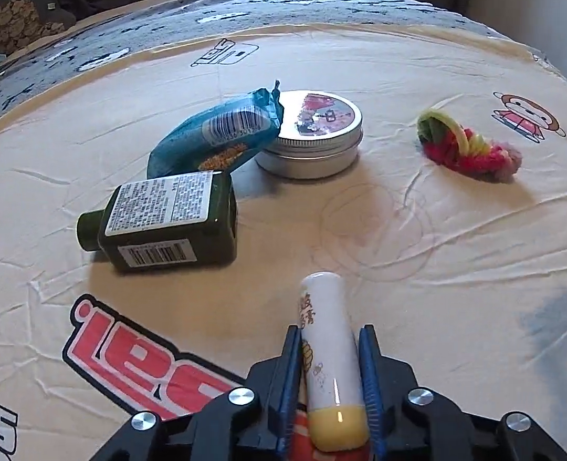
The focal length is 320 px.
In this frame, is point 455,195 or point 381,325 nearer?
point 381,325

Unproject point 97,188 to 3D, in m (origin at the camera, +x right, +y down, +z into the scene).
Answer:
(-0.127, -0.030, 0.193)

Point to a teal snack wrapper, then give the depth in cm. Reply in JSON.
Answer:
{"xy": [214, 130], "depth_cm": 15.4}

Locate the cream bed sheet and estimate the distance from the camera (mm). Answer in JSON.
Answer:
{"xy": [437, 52], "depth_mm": 376}

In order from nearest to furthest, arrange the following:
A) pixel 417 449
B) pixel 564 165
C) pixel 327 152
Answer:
1. pixel 417 449
2. pixel 327 152
3. pixel 564 165

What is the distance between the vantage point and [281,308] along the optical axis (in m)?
0.130

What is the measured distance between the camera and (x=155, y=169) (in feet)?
0.539

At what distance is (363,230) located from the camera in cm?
15.6

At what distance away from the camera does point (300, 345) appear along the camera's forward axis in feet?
0.345

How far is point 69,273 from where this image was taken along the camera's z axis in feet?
0.482

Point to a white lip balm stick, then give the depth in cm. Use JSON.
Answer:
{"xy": [329, 352], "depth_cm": 10.1}

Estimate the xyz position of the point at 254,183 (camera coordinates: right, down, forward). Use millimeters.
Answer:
(-17, -27, 182)

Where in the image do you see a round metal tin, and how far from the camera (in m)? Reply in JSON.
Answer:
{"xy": [314, 134], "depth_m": 0.165}

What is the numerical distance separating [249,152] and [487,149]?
0.151 m

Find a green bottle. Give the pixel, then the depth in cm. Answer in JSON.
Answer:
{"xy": [164, 220], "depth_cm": 13.0}

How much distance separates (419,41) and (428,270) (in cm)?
43.8

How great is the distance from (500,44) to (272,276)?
0.609 m

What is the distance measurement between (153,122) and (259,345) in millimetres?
209

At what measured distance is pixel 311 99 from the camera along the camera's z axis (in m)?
0.194

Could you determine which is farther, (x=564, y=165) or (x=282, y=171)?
(x=564, y=165)

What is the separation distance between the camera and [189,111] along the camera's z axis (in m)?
0.250

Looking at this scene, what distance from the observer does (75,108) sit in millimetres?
299
